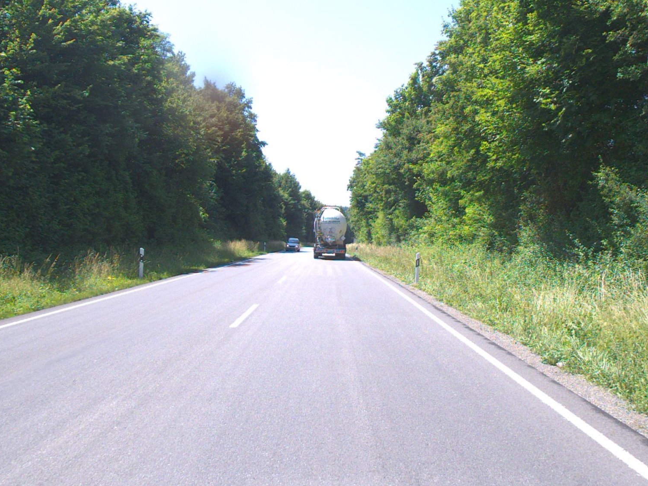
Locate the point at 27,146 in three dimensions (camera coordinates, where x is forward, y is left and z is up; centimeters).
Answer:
(2554, 1077, 334)

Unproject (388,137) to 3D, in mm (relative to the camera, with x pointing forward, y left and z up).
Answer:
(58199, -5429, 8410)

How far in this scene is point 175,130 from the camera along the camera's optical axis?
4216 cm

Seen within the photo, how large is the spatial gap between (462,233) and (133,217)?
56.3ft

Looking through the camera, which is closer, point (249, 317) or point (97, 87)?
point (249, 317)

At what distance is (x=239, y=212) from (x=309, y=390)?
72.5m

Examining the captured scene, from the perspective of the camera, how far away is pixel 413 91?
59868 mm

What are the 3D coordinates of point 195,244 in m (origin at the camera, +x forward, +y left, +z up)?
(56.57, 10.42, -0.11)

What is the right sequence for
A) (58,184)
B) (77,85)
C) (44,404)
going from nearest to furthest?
(44,404)
(58,184)
(77,85)

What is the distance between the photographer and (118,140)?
33291 mm

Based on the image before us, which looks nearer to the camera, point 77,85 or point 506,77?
point 506,77

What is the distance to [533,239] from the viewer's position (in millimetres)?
24111

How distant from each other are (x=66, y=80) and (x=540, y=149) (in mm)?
20630

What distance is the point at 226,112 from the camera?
78.5 m

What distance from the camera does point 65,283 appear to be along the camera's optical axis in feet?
70.5

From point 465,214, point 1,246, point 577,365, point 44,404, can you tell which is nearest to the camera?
point 44,404

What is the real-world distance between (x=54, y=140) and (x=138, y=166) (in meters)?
9.22

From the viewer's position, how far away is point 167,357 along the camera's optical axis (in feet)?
29.4

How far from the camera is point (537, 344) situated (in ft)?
34.8

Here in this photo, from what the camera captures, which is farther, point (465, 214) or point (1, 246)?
point (465, 214)

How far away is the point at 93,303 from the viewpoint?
1615cm

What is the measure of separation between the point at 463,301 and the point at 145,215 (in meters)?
27.5

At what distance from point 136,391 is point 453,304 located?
11316 millimetres
